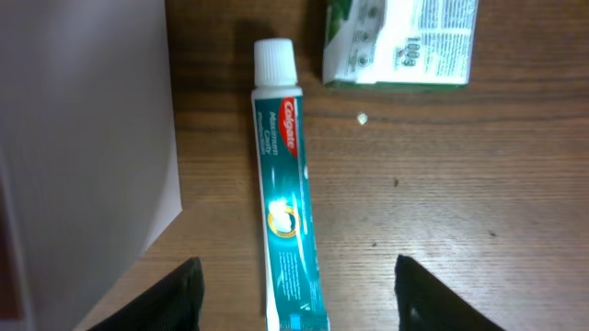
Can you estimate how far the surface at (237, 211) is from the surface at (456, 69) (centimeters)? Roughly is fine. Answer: It's about 12 cm.
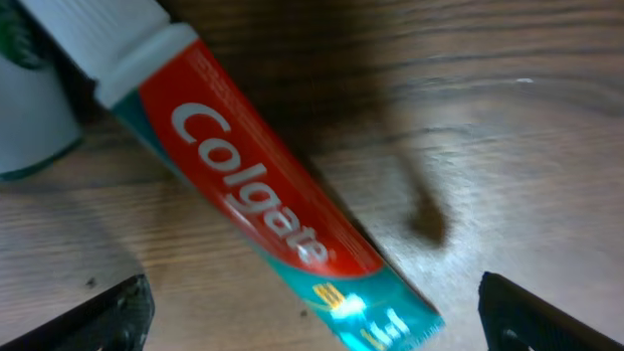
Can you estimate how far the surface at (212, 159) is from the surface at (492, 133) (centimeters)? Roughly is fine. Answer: It's about 7 cm.
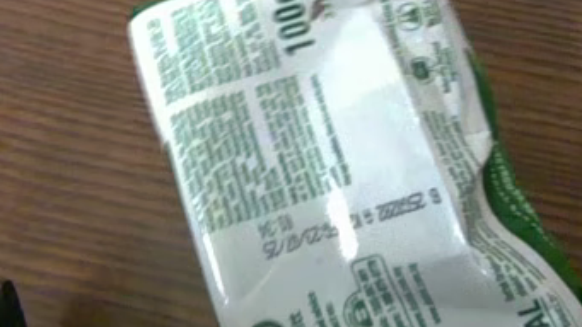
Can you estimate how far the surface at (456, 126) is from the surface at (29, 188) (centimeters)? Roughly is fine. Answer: It's about 8 cm.
